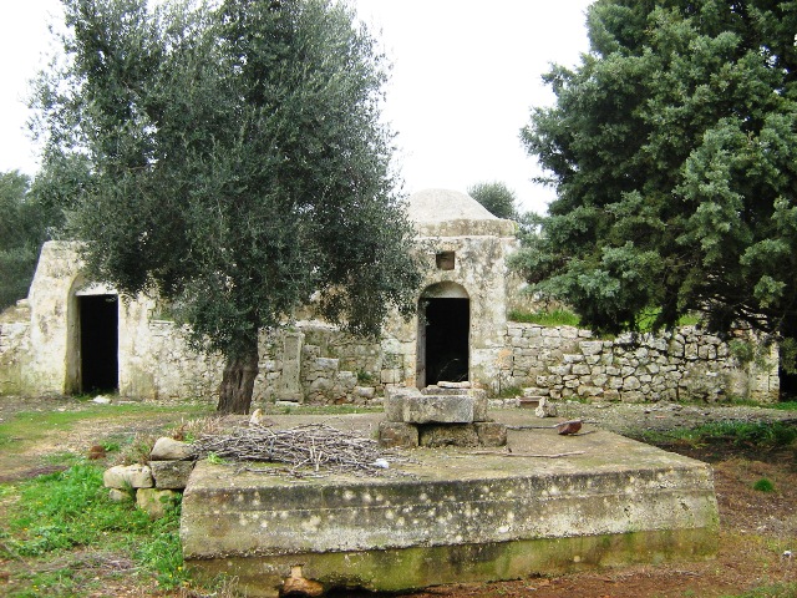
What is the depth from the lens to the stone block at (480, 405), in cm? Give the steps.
Edge pixels: (478, 388), (482, 421)
Physical span parallel to the image plane: about 32.8 cm
Span in the image = sqrt((482 - 478)^2 + (421 - 388)^2) = 33 px
Focal length: about 710 px
Distance = focal length * physical span / span in the image = 710 * 32.8 / 33 = 705.7 cm
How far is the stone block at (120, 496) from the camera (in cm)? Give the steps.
Edge pixels: (107, 493), (133, 497)
Physical span parallel to the image plane: about 25.8 cm
Span in the image = sqrt((133 - 107)^2 + (497 - 493)^2) = 26 px
Distance = focal length * physical span / span in the image = 710 * 25.8 / 26 = 704.5 cm
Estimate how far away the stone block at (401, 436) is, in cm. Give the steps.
Edge pixels: (377, 434), (419, 435)
Physical span parallel to the image plane: about 39.3 cm
Span in the image = sqrt((419 - 377)^2 + (435 - 434)^2) = 42 px
Distance = focal length * physical span / span in the image = 710 * 39.3 / 42 = 664.4 cm
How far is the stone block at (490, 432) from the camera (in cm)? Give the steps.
Edge pixels: (476, 434), (507, 434)
Physical span parallel to the image plane: about 29.8 cm
Span in the image = 507 - 476 = 31 px
Distance = focal length * physical span / span in the image = 710 * 29.8 / 31 = 682.5 cm
